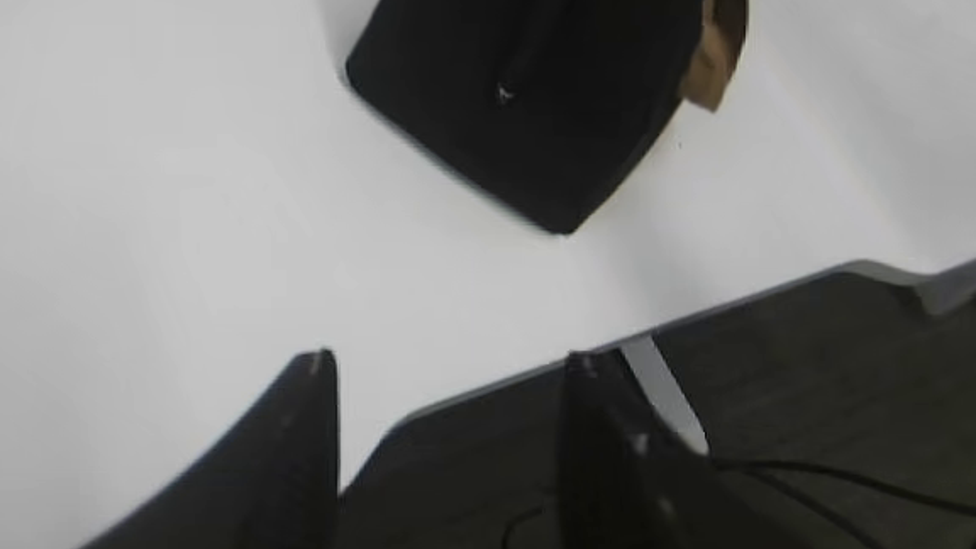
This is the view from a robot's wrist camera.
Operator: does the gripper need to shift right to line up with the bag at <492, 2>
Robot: yes
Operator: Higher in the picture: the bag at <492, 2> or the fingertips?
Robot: the bag at <492, 2>
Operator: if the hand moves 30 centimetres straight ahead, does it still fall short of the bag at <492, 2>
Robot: no
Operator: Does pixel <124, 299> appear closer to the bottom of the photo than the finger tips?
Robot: no
